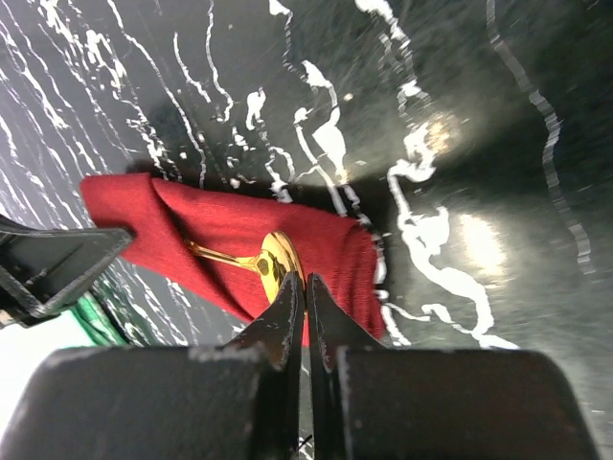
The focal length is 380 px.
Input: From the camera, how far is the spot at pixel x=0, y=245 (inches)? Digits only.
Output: 10.7
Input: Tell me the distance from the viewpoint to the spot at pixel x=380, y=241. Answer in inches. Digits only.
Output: 7.3
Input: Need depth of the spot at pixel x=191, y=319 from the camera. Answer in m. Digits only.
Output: 0.365
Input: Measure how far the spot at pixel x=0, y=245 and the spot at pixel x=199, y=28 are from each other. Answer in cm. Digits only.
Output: 21.9
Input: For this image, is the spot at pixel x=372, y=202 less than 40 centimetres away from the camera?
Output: yes
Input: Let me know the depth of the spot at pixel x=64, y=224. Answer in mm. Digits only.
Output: 473
